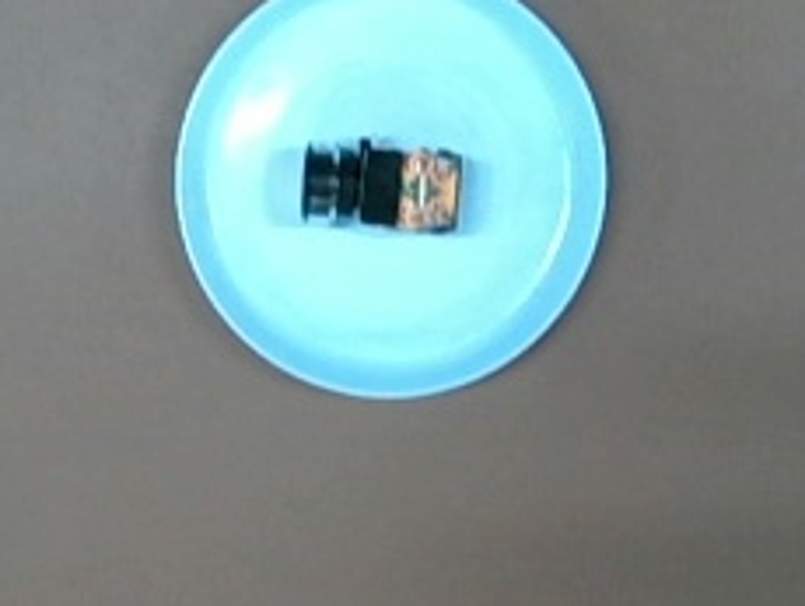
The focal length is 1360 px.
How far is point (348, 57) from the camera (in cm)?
58.8
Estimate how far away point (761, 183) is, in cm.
59.4
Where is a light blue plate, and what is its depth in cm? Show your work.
Pixel: (390, 54)
Endpoints: (238, 332), (544, 25)
Size in pixels = sqrt((544 - 238)^2 + (332 - 25)^2) = 433 px
Real size: about 18.6 cm
Distance from the camera = focal length * real size / size in pixels = 1360 * 18.6 / 433 = 58.4 cm
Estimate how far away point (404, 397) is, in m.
0.601
